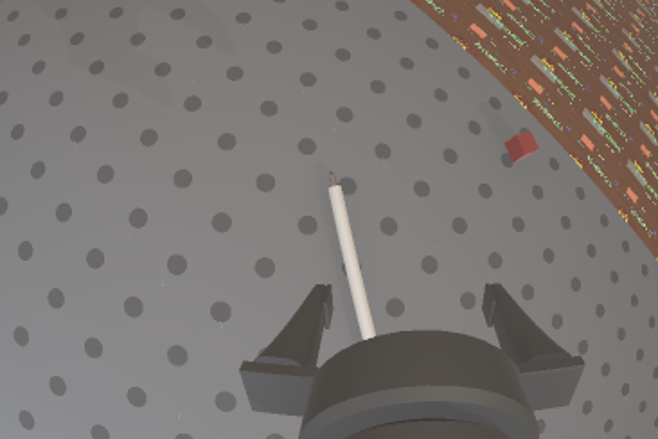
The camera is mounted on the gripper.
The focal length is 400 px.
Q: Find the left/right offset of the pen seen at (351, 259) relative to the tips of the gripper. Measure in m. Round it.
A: 0.04 metres to the left.
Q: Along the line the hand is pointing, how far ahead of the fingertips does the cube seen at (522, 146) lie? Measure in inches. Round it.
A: 7 inches.
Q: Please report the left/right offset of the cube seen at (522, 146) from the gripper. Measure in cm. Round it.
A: 11 centimetres to the right.
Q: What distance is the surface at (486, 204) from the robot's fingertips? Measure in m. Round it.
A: 0.17 metres.
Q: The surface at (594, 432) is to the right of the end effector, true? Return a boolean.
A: True
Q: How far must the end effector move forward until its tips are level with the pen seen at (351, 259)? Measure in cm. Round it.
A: 8 centimetres.
